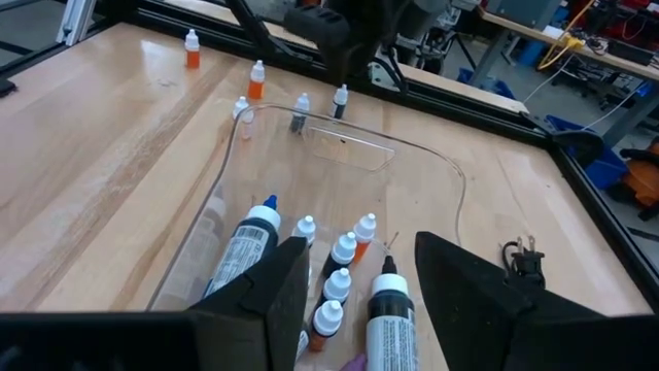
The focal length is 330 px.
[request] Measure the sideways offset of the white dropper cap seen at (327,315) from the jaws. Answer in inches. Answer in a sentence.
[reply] The arm's lateral step to align the jaws with the white dropper cap seen at (327,315) is 0.5 inches left.
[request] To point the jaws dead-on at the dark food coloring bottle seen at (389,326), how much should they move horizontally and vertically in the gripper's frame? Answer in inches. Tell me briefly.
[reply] The gripper should go 1.1 inches right and 4.0 inches down.
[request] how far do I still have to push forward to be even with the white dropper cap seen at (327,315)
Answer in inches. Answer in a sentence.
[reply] The along-axis distance from the fingertips to the white dropper cap seen at (327,315) works out to 2.9 inches.
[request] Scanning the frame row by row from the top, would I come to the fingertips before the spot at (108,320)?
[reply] Yes.
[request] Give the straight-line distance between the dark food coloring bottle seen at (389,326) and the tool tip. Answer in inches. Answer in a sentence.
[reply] The separation between the fingertips and the dark food coloring bottle seen at (389,326) measures 5.1 inches.
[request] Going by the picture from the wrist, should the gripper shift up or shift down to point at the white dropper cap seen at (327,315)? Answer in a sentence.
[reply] In this camera frame, the fingers aim at the white dropper cap seen at (327,315) once they move down.
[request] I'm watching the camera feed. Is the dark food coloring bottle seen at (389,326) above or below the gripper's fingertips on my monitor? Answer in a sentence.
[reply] The dark food coloring bottle seen at (389,326) appears below the gripper's fingertips in the photo.
